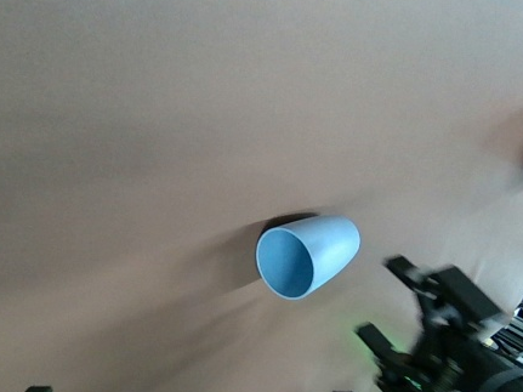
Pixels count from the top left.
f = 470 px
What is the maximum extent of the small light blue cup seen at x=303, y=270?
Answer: 124 millimeters.
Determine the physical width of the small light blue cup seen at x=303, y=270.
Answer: 70 millimeters.
